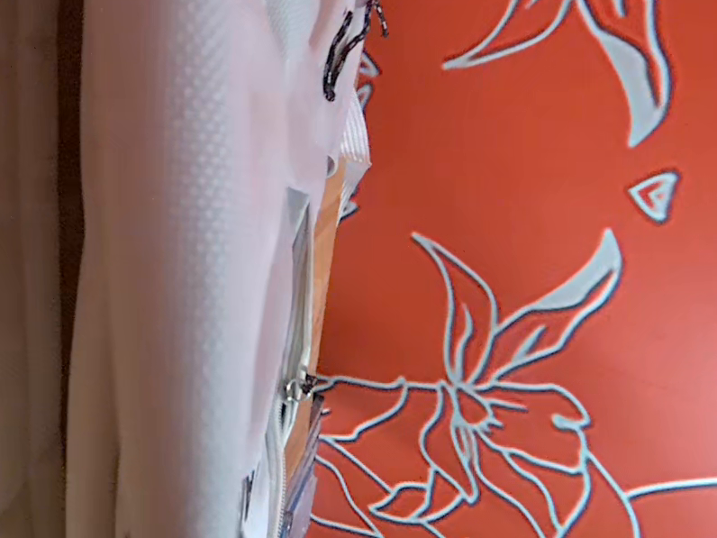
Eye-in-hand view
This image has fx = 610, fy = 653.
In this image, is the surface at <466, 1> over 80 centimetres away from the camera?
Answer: no
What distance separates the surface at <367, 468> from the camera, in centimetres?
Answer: 77
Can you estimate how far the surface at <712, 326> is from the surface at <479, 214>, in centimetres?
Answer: 20
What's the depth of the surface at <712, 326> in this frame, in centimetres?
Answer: 65
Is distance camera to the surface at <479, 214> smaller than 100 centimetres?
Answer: yes
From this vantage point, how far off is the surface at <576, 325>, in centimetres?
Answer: 67
